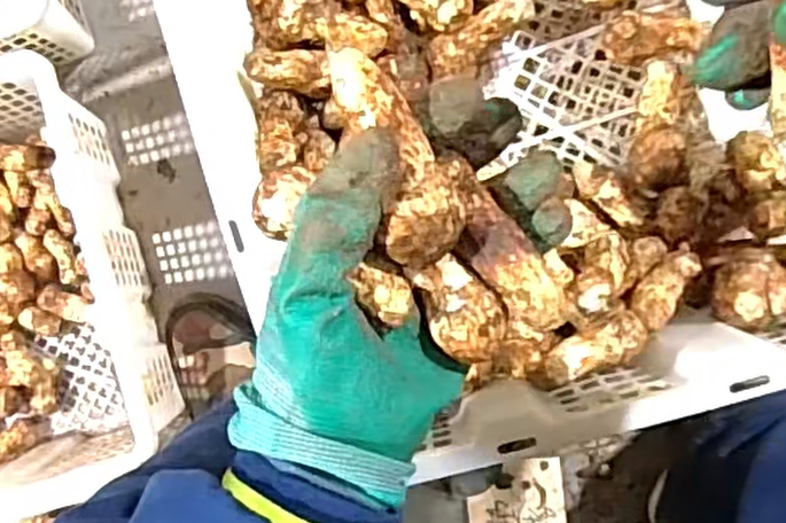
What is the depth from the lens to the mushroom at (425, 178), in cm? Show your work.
Edges: (350, 48), (424, 269)
True size parallel to the image plane ~ 8.2 cm
Size in pixels = sqrt((424 - 350)**2 + (269 - 48)**2) = 233 px
Focal length ~ 790 px
Depth = focal length * true size / size in pixels = 790 * 8.2 / 233 = 27.8 cm
